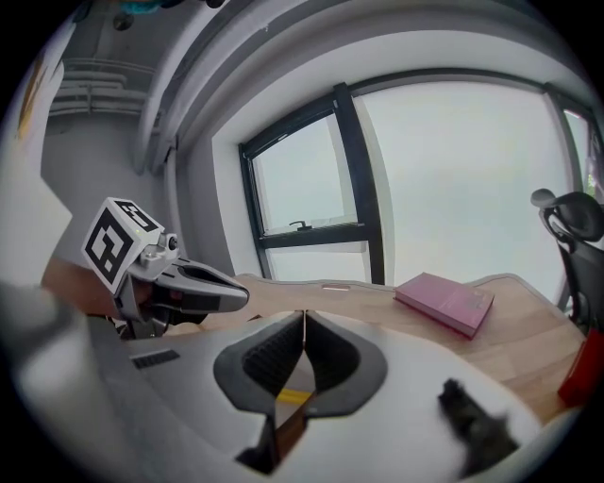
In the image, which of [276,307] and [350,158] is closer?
[276,307]

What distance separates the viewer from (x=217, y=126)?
0.793 meters

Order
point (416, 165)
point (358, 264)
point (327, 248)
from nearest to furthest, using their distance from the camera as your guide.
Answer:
1. point (416, 165)
2. point (358, 264)
3. point (327, 248)

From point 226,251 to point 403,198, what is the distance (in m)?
1.201

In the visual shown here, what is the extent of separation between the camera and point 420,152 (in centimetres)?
56.5

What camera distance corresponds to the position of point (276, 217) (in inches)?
44.55

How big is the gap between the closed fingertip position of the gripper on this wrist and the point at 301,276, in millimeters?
1039

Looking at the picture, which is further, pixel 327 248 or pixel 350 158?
pixel 327 248

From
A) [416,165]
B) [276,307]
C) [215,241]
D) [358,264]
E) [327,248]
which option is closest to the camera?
[276,307]

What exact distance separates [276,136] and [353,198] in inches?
28.13

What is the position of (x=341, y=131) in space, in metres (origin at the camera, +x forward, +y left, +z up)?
(0.665, -0.202, 0.607)

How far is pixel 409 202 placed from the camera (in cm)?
66.2

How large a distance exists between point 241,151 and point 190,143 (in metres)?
0.650

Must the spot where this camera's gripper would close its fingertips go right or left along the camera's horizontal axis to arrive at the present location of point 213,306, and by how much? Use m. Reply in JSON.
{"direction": "left", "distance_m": 0.091}

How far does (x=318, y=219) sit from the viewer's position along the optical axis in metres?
0.954

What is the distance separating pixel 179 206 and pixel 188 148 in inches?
24.78

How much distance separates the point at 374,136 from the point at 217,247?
1.341m

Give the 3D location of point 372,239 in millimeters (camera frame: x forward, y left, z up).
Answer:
(713, -358, 9)

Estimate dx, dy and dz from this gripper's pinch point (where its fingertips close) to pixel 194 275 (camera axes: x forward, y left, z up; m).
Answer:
(0.054, 0.140, 0.006)

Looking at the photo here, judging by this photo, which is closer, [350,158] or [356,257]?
[350,158]

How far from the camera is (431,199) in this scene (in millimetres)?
594

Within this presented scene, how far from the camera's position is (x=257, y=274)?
117.1cm

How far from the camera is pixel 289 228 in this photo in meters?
1.091

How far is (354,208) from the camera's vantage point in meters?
0.817

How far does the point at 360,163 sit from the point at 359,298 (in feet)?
2.097

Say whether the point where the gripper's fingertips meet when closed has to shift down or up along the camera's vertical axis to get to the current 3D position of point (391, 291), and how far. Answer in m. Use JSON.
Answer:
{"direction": "down", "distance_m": 0.111}

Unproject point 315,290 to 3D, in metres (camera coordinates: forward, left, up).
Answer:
(0.541, -0.043, -0.193)
